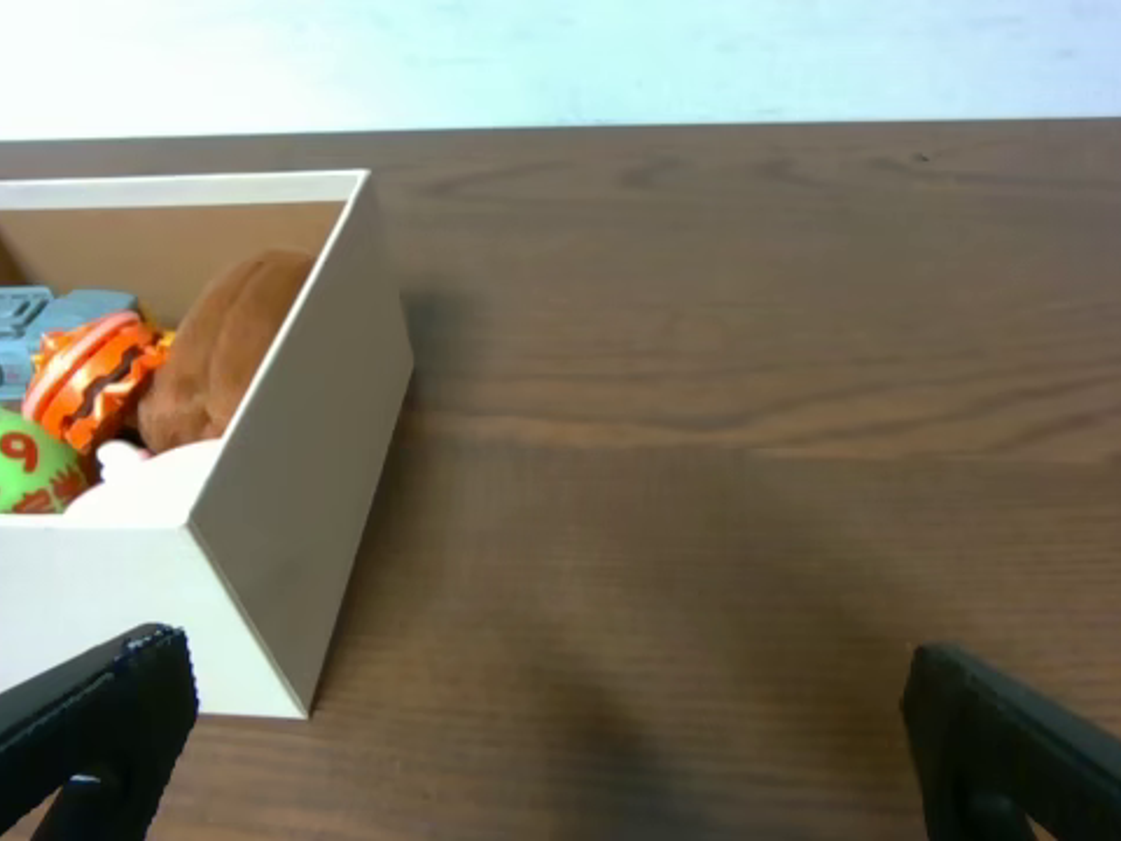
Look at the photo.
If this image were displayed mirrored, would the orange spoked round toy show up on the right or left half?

right

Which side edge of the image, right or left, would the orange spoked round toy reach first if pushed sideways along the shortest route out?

left

